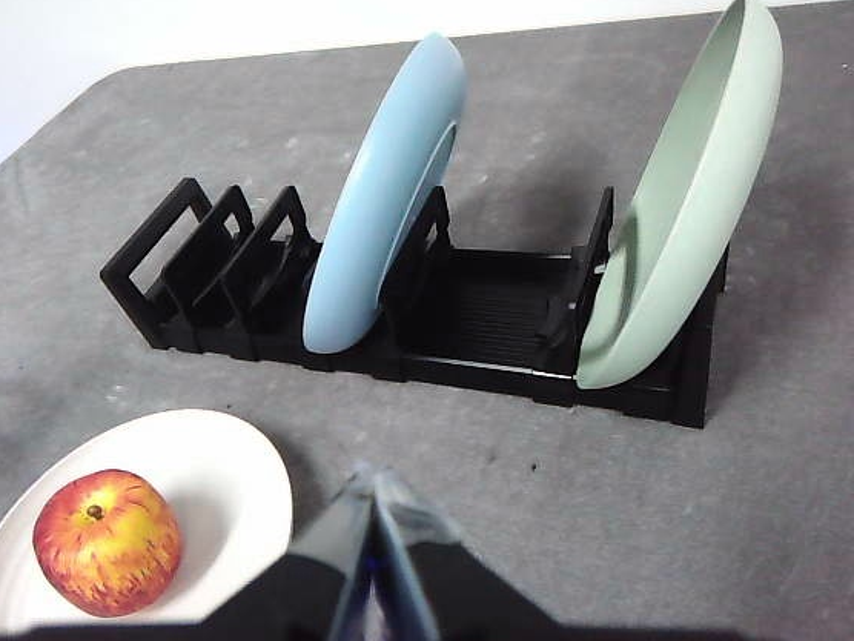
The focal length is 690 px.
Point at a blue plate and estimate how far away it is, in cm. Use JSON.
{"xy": [386, 188], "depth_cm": 33.0}
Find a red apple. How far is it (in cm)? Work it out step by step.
Location: (108, 540)
Endpoints: (57, 491), (160, 594)
Size in pixels = sqrt((160 - 57)^2 + (594 - 491)^2) = 146 px
Real size: about 7.9 cm
Depth = focal length * real size / size in pixels = 690 * 7.9 / 146 = 37.3 cm
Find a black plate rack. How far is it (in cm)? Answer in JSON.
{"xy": [486, 320], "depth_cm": 46.5}
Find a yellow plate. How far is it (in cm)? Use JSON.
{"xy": [223, 483], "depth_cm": 42.6}
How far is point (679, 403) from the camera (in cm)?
36.7
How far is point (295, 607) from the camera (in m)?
0.082
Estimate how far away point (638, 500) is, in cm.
35.5
